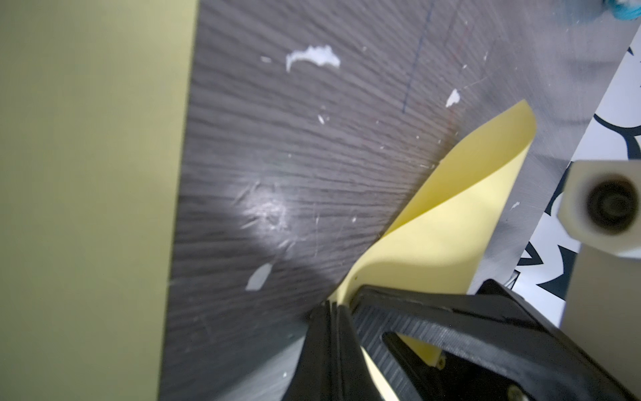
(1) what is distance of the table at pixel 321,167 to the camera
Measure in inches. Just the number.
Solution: 2.7
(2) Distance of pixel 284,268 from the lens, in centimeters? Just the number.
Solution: 7.4
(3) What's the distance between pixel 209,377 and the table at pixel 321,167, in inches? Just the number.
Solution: 2.8
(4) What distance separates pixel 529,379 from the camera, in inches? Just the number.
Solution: 2.8
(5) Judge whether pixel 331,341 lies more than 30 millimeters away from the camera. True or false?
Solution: true
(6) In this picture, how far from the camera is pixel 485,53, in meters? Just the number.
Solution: 0.103
